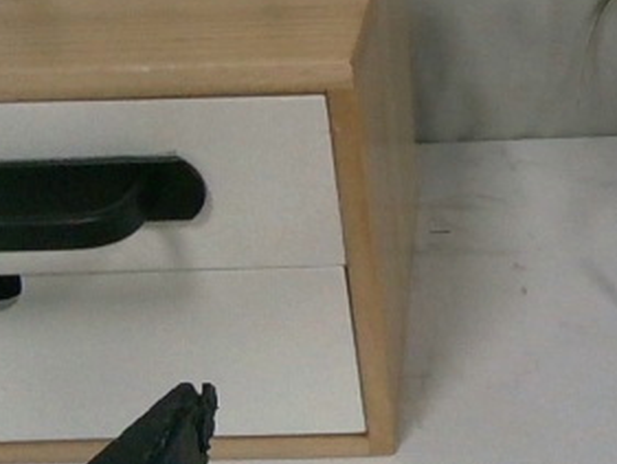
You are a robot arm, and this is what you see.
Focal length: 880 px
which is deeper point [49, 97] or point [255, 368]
point [255, 368]
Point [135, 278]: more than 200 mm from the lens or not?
yes
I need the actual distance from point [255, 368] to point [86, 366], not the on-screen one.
79 mm
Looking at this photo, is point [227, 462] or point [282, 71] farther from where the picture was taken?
point [227, 462]
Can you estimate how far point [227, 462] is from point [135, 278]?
117 mm
